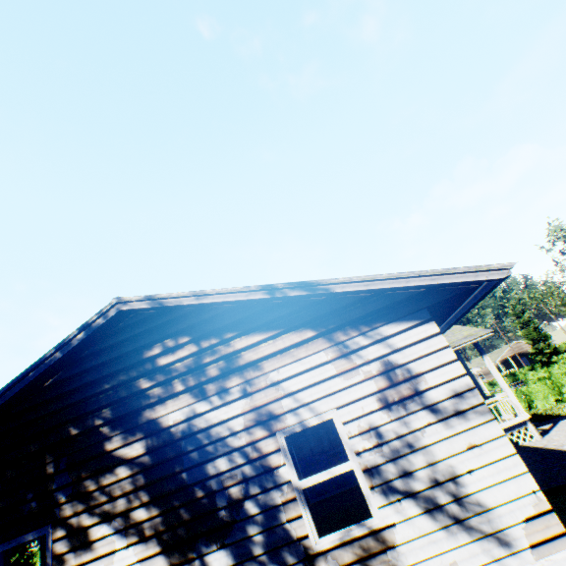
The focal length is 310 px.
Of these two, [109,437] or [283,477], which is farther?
[109,437]

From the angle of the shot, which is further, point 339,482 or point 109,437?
point 339,482

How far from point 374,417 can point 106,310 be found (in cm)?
507

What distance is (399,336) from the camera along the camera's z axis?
5314 millimetres

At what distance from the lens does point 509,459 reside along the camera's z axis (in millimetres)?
4401

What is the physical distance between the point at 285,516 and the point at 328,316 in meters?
3.11

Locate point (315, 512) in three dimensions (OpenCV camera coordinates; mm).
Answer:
(1169, 8229, 11128)

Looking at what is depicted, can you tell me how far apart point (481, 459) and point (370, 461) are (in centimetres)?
152

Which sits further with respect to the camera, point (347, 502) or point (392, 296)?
point (347, 502)

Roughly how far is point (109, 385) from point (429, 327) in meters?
5.86

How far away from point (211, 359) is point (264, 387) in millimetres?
1126

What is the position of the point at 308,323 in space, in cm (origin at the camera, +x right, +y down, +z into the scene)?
(45, 76, 567)

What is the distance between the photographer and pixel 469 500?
428cm

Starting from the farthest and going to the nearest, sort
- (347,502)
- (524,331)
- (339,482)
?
(524,331) → (339,482) → (347,502)

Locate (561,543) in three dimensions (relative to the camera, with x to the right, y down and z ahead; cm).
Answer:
(348, 328, 397)

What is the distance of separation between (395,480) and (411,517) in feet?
1.51

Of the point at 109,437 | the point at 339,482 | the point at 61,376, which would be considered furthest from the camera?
the point at 339,482

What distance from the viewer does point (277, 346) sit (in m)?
5.59

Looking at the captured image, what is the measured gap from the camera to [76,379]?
5.99m

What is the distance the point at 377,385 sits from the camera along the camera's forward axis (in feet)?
16.6

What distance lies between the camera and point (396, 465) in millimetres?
4580

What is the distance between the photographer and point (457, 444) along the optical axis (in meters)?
4.56

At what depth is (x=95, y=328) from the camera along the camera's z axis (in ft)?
18.9
